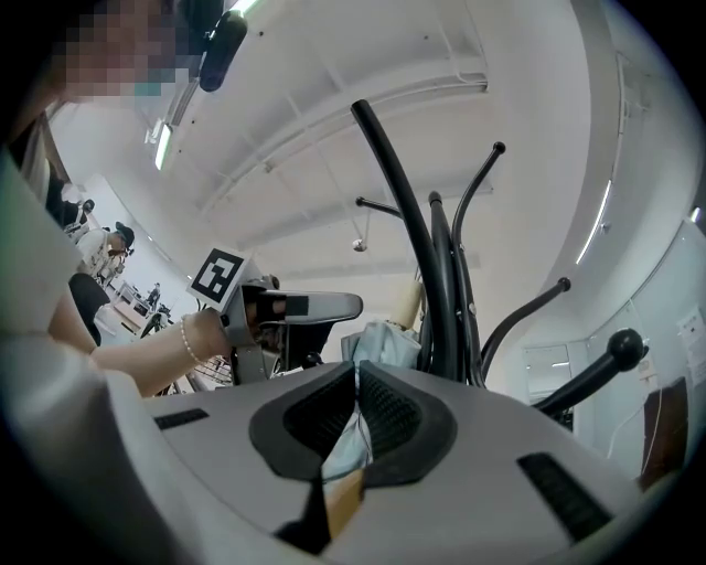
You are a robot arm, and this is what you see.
From where the picture was taken, the spot at pixel (x=414, y=397) is about six centimetres away.
The spot at pixel (x=289, y=211) lies at roughly two hundred seventy-six centimetres from the camera.
Of the spot at pixel (x=231, y=241) and the spot at pixel (x=467, y=153), the one in front from the camera's view is the spot at pixel (x=467, y=153).
The spot at pixel (x=265, y=363) and the spot at pixel (x=372, y=295) sit about four hundred sixteen centimetres from each other.
The camera is separated from the spot at pixel (x=265, y=363) by fifteen centimetres.
Of the spot at pixel (x=267, y=200) and the spot at pixel (x=372, y=295), the more remote from the camera is the spot at pixel (x=372, y=295).
